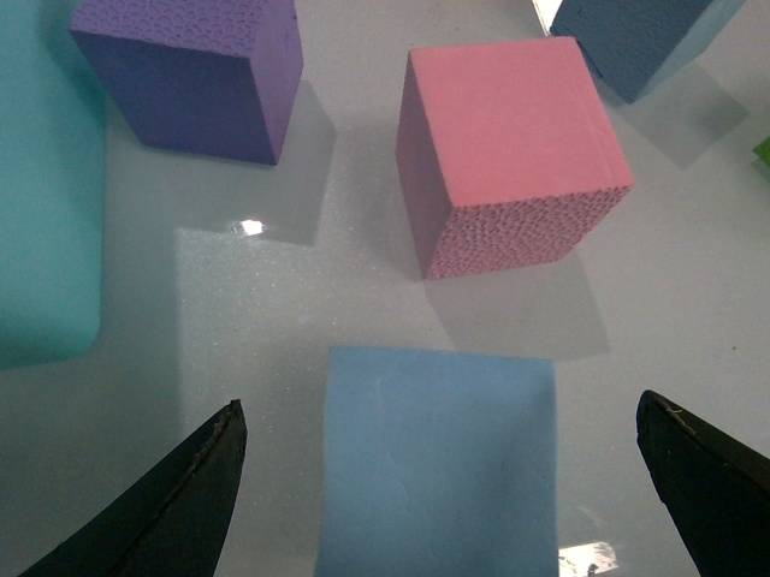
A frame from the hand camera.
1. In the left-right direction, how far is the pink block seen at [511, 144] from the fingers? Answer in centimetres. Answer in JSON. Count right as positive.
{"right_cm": 3.0}
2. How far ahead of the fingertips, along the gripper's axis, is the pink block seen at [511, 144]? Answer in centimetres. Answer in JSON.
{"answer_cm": 7.0}
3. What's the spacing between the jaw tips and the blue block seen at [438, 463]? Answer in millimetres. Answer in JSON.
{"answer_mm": 20}
